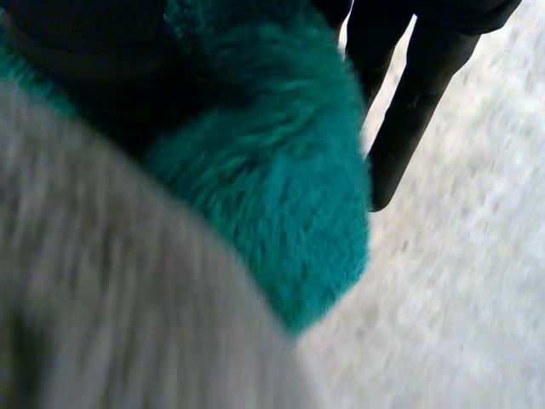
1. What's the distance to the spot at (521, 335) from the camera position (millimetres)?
481 millimetres, roughly.
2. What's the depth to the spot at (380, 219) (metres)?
Close to 0.493 metres.
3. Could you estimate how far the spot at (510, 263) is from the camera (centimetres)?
It's 50.0 centimetres away.
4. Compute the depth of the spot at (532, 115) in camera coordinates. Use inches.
20.9 inches, roughly.
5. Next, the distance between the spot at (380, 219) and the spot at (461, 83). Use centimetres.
roughly 25.5 centimetres
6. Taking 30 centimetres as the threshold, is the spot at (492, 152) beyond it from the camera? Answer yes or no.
yes
